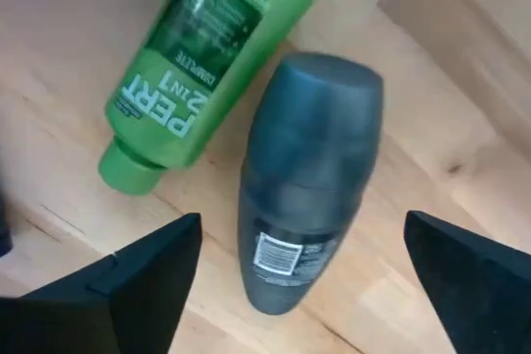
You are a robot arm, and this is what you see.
Question: Sideways and up-down adjustment to point the claw at the grey oval bottle near x=307, y=177?
Answer: left: 2 millimetres and up: 18 millimetres

Question: Which way must you shift to be aligned with the green bottle near x=198, y=80: left or right?
Options: right | left
Answer: left

Question: To have my jaws aim straight at the green bottle near x=198, y=80, which way in my camera view: up or down?
Options: up | down
Answer: up

Question: Measured only along the gripper's pointing direction, how far away from the fingertips is the green bottle near x=198, y=80?
Answer: 8 millimetres

